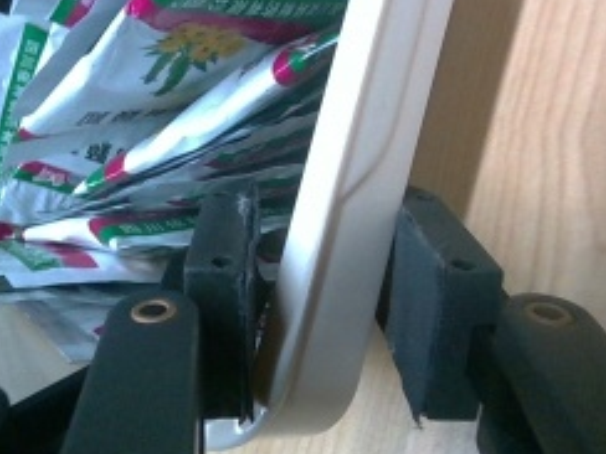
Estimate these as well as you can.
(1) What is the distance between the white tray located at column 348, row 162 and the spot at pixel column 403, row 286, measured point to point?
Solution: 0.022 m.
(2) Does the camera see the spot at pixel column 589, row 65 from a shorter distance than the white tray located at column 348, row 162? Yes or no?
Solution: No.
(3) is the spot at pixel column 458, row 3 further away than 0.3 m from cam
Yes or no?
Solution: No.
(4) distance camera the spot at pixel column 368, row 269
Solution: 0.090 m.
